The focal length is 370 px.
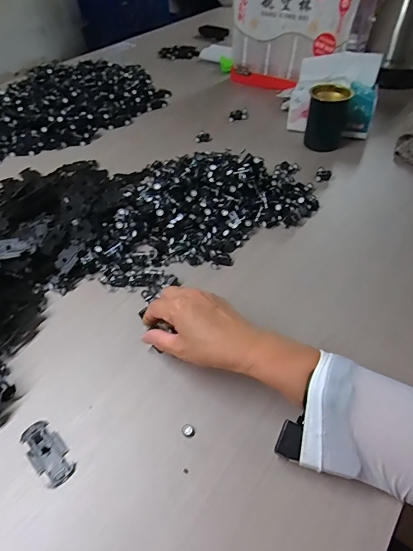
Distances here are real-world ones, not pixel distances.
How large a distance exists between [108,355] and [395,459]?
1.007ft

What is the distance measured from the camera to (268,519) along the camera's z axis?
319mm

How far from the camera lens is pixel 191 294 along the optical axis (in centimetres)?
38.3

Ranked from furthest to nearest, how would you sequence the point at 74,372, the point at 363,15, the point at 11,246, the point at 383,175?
the point at 363,15
the point at 383,175
the point at 11,246
the point at 74,372

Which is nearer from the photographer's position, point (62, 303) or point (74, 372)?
point (74, 372)

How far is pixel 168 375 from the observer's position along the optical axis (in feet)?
1.329

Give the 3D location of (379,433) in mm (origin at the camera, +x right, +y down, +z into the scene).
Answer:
(143, 131, 305)

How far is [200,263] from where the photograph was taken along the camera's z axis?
1.723ft

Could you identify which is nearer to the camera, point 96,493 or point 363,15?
point 96,493

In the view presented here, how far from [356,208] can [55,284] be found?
62.8 centimetres

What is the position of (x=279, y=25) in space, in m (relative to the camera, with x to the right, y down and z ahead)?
(0.166, -0.573, 0.849)

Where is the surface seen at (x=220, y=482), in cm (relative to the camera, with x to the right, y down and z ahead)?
(1.3, 18.7, 33.5)

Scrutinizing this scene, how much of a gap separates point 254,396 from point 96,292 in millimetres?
252

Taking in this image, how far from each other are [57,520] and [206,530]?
12.8 centimetres

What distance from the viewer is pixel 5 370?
41.3 cm

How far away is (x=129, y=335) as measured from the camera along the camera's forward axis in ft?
1.477

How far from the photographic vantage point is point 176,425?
370mm

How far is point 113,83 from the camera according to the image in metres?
0.882

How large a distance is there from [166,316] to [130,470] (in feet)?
0.483

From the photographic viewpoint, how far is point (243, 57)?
95.4cm

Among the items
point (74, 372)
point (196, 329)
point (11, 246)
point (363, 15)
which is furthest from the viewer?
point (363, 15)

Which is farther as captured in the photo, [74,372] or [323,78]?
[323,78]
